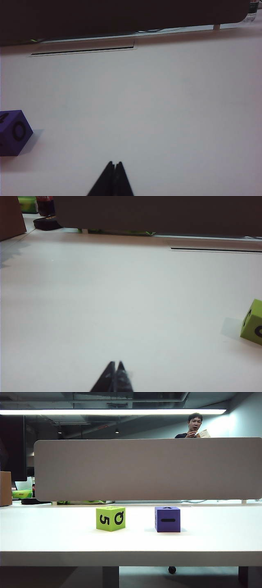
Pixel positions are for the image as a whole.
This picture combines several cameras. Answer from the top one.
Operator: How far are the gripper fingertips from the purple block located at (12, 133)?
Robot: 24.8 centimetres
